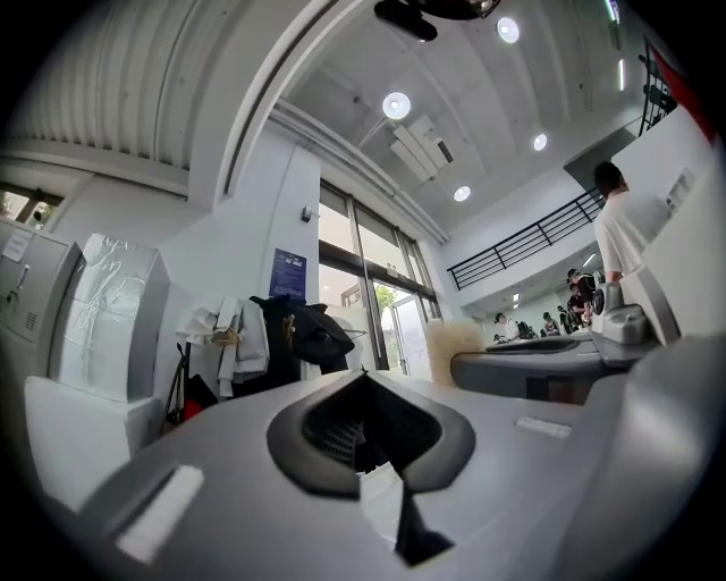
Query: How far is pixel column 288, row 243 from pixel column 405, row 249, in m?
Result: Approximately 3.606 meters.
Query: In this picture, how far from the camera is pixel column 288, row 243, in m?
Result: Somewhere near 1.519 meters.
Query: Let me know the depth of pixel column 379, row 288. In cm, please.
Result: It's about 302.7 centimeters away.
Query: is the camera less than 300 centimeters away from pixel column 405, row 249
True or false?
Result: False
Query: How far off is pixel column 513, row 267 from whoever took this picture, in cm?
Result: Pixel column 513, row 267 sits about 411.4 centimeters away.
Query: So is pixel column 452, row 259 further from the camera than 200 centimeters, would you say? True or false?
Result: True
